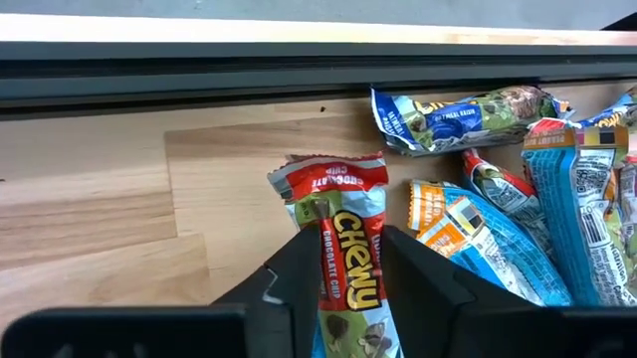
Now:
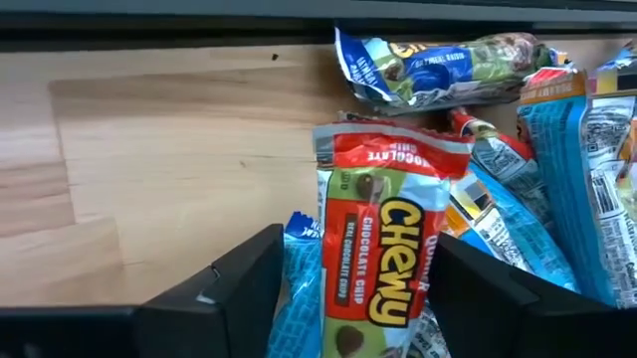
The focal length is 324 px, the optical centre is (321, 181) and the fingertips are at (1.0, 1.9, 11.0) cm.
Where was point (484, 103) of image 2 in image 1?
[495, 144]
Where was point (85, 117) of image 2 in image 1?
[186, 158]
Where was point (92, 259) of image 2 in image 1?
[187, 264]
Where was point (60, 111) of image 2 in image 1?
[170, 154]
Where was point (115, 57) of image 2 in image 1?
[207, 113]
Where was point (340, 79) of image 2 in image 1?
[374, 127]
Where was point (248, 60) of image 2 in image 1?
[302, 112]
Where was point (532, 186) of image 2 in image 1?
[535, 217]
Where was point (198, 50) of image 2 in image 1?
[265, 105]
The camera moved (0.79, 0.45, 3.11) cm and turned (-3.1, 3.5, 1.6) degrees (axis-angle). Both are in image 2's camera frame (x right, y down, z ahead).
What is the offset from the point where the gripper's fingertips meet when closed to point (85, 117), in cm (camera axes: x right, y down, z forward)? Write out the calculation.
In image 1: (186, 158)
Lens distortion: small
Corrected for the turn = (186, 158) rotated by (3.1, -3.5, -1.6) degrees = (160, 144)
Parallax in x = 160 - 85 = 75 px
Pixels from centre = 160 - 321 = -161 px
Depth = (focal length · move right - pixels from centre · move ahead) / parallax = (324 · 0.79 - (-161) · 3.11) / 75 = (255.96 - (-500.71)) / 75 = 756.67 / 75 = 10.1 cm
Right of the camera = (x - centre x) · depth / focal length = (85 - 321) · 10.1 / 324 = -7.4 cm
Down from the camera = (y - centre y) · depth / focal length = (117 - 181) · 10.1 / 324 = -2.0 cm
From the fingertips = (right, down, depth) - fingertips = (-7.4, -2.0, 10.1) - (1.0, 1.9, 11.0) = (-8.4, -3.9, -0.9) cm
Between the fingers? no
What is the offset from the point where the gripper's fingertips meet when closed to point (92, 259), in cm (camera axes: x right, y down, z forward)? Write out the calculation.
In image 1: (187, 264)
Lens distortion: small
Corrected for the turn = (187, 264) rotated by (3.1, -3.5, -1.6) degrees = (167, 252)
Parallax in x = 167 - 92 = 75 px
Pixels from centre = 167 - 321 = -154 px
Depth = (focal length · move right - pixels from centre · move ahead) / parallax = (324 · 0.79 - (-154) · 3.11) / 75 = (255.96 - (-478.94)) / 75 = 734.9 / 75 = 9.8 cm
Right of the camera = (x - centre x) · depth / focal length = (92 - 321) · 9.8 / 324 = -6.9 cm
Down from the camera = (y - centre y) · depth / focal length = (259 - 181) · 9.8 / 324 = 2.4 cm
From the fingertips = (right, down, depth) - fingertips = (-6.9, 2.4, 9.8) - (1.0, 1.9, 11.0) = (-7.9, 0.5, -1.2) cm
Between the fingers? no
